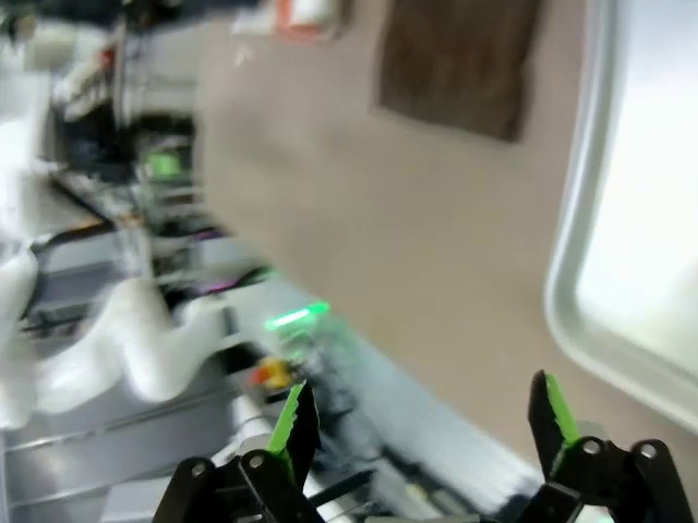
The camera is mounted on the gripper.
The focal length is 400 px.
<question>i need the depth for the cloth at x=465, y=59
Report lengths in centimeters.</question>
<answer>About 28 cm.</answer>
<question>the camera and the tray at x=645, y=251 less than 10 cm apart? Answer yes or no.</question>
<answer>no</answer>
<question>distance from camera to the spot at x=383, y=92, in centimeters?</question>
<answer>About 35 cm.</answer>
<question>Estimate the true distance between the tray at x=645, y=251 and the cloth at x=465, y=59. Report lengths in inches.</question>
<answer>Somewhere around 8 in.</answer>
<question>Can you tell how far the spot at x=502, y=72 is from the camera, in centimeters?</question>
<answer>Its depth is about 26 cm.</answer>
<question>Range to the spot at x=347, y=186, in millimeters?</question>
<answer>Maybe 444 mm.</answer>
